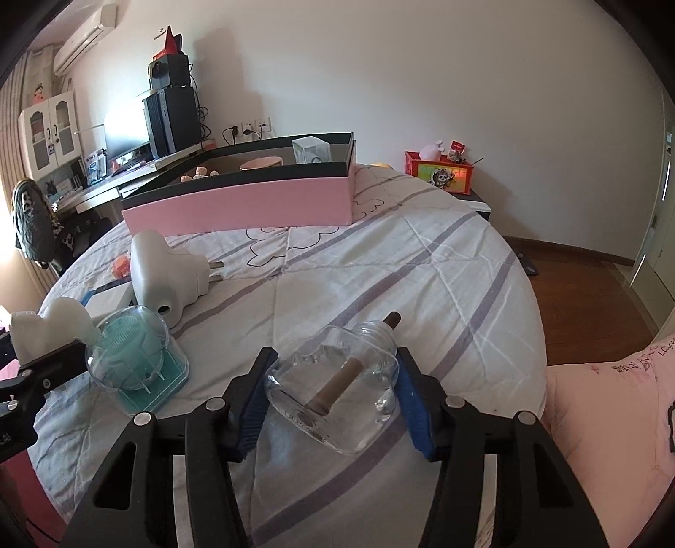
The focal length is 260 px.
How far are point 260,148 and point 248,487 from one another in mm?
468

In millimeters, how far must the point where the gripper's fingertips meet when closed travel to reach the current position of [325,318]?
25

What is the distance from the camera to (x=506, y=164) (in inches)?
45.92

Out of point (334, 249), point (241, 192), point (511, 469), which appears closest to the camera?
point (511, 469)

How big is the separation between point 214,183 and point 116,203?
7.506 ft

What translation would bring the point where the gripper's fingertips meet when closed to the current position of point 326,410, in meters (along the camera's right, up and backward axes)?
(-0.004, -0.011, 0.036)

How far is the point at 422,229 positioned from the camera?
215 mm

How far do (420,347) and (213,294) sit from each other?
137 millimetres

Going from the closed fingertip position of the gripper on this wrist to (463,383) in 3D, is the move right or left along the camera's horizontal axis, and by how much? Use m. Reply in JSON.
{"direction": "right", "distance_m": 0.059}

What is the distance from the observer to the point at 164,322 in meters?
0.125

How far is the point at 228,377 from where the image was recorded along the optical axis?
11.7cm

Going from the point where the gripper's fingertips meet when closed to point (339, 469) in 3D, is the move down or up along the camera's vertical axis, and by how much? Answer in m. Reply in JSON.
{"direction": "down", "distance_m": 0.031}

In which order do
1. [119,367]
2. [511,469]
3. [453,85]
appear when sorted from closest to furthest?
1. [511,469]
2. [119,367]
3. [453,85]

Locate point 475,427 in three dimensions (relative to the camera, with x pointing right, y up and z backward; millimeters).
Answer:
(43, -42, -62)

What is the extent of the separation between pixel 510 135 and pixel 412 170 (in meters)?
0.730

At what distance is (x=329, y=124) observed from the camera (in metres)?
1.189

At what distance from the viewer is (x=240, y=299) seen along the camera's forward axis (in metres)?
0.163

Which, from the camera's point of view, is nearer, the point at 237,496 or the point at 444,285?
the point at 237,496

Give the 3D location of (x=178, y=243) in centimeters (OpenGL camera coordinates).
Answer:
(-16.1, 4.8, -23.5)

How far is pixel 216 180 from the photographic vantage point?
21.6cm

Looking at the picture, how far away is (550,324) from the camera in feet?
3.151

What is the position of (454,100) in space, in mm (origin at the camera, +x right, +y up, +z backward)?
(648, 1008, -1002)

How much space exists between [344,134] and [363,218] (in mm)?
235

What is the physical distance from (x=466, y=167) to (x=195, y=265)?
4.287 feet

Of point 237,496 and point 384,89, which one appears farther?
point 384,89

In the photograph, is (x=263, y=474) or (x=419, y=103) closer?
(x=263, y=474)

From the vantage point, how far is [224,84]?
1.033 meters
